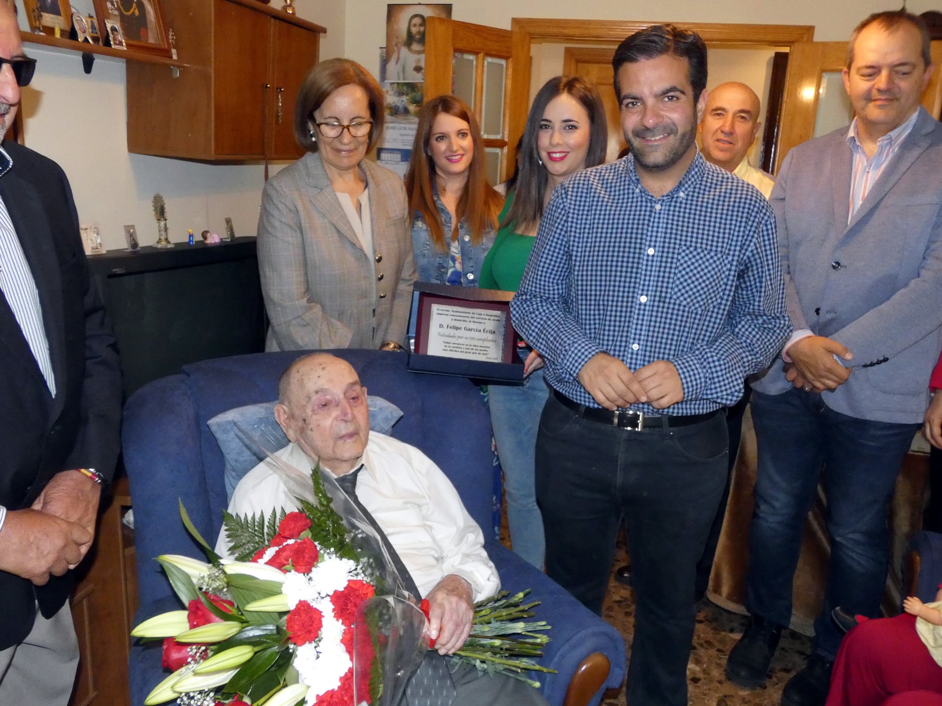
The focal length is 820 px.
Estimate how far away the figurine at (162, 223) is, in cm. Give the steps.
Endpoints: (156, 193), (164, 247)
True span ≈ 16.7 cm
Span in the image = √((164 - 156)² + (247 - 193)²) = 55 px
Distance from the camera = focal length · true span / span in the image = 820 · 16.7 / 55 = 249.0 cm
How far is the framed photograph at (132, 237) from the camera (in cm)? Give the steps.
Endpoints: (129, 224), (133, 251)
True span ≈ 7.8 cm
Span in the image = √((133 - 129)² + (251 - 224)²) = 27 px
Distance from the camera = focal length · true span / span in the image = 820 · 7.8 / 27 = 236.9 cm
